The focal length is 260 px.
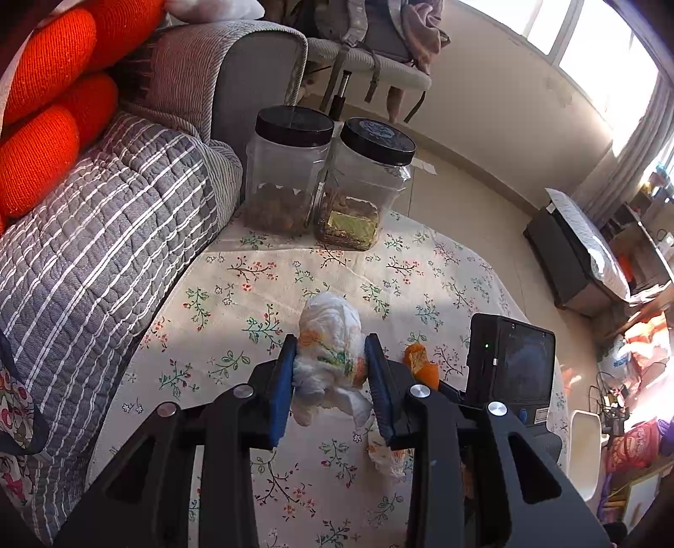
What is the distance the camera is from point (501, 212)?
127.5 centimetres

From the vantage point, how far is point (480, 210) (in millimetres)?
1186

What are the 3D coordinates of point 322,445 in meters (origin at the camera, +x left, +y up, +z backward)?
(0.009, -0.157, -0.209)

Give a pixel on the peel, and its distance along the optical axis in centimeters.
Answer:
(421, 365), 27.5 centimeters

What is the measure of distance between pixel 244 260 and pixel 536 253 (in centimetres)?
153.7

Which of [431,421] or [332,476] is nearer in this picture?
[431,421]

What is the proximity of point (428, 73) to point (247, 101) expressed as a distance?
2.538 ft

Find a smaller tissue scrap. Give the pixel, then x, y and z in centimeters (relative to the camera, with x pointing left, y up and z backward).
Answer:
(386, 458), at (-4.9, -16.1, -19.0)

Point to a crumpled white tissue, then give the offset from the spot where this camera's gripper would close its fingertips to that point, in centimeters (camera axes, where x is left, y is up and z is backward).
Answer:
(329, 342), offset (0.1, 0.9, 2.6)

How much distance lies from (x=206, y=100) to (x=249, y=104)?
8.4cm

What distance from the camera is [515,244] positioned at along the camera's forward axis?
43.50 inches

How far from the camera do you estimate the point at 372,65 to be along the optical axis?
551mm

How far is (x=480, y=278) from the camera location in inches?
16.20

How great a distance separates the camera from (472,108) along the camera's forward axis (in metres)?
1.166

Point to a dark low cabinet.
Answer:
(569, 257)

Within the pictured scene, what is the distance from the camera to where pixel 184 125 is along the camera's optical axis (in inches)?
8.47

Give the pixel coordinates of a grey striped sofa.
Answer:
[97, 236]

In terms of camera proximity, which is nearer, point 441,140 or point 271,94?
point 271,94

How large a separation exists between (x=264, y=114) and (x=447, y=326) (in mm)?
356

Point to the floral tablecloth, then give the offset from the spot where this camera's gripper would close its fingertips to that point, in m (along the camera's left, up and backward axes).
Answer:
(236,295), offset (0.107, 0.016, -0.147)

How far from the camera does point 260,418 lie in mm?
68

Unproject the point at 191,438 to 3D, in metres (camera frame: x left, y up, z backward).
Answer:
(0.043, -0.049, -0.060)

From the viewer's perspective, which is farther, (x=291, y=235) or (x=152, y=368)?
(x=291, y=235)
